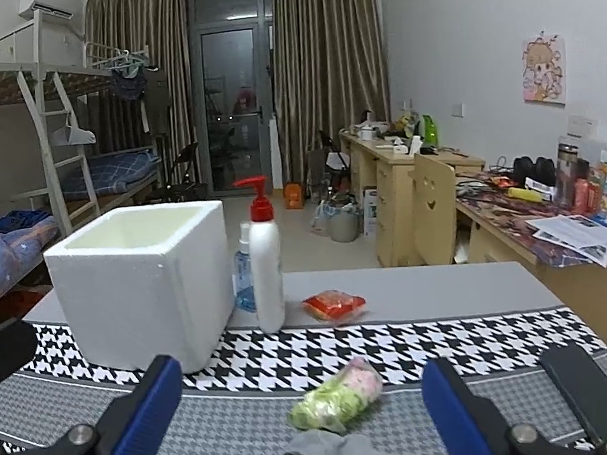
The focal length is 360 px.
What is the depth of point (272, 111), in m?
3.73
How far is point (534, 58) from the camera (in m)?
1.15
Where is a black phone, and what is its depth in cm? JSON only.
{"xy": [590, 401], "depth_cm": 27.9}
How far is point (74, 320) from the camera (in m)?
0.37
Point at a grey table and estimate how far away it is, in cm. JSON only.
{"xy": [448, 286], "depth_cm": 55.6}
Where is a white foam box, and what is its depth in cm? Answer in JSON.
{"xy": [141, 286], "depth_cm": 33.7}
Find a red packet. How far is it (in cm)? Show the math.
Location: (334, 305)
Opposite edges: (302, 304), (364, 308)
Apparent span = sqrt((364 - 302)^2 + (308 - 304)^2) = 62 px
True span: about 8.6 cm
Depth = focal length * true span / apparent span = 360 * 8.6 / 62 = 49.9 cm
